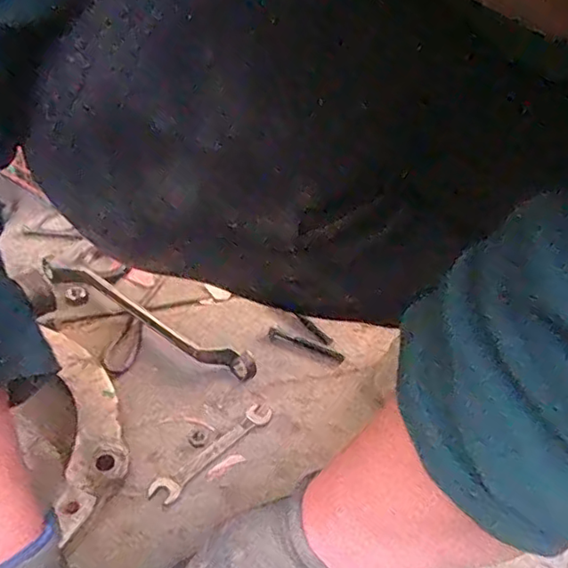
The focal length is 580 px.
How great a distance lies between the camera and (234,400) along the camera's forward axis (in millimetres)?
625

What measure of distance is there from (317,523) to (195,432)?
0.929 ft

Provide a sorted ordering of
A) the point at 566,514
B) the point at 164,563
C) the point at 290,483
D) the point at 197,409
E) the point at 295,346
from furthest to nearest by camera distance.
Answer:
1. the point at 295,346
2. the point at 197,409
3. the point at 290,483
4. the point at 164,563
5. the point at 566,514

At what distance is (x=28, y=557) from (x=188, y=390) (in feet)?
1.140

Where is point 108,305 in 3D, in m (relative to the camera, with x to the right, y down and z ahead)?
(-0.218, 0.027, 0.726)

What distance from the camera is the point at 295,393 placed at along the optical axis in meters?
0.638

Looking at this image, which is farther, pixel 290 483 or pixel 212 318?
pixel 212 318

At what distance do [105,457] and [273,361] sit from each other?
0.718ft

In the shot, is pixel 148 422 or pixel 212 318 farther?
pixel 212 318

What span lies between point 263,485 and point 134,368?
0.199 m

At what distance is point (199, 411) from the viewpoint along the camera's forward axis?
24.14 inches

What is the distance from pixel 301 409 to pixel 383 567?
317mm

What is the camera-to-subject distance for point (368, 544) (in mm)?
299

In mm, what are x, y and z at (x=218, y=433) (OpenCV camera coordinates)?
(-66, 151, 592)

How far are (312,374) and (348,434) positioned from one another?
0.281 ft

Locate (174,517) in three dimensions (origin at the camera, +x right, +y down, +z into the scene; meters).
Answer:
(-0.097, 0.207, 0.519)

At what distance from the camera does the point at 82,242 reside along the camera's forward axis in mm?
813

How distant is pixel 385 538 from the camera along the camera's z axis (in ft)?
0.942

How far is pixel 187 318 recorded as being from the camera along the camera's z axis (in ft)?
2.365

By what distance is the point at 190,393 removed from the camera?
0.630 meters

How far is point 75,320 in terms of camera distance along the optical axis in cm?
70.2

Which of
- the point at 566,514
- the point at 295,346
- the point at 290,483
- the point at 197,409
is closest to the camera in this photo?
the point at 566,514

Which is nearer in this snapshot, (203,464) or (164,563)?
(164,563)
